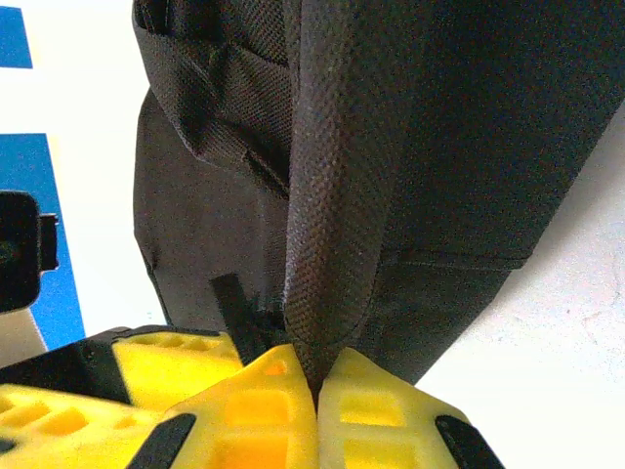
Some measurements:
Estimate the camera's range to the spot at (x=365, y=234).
7.3 centimeters.

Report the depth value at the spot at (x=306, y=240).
7.4 centimeters.

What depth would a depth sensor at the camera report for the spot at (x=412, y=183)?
10.6 centimeters.

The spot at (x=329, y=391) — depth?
7.1 centimeters.

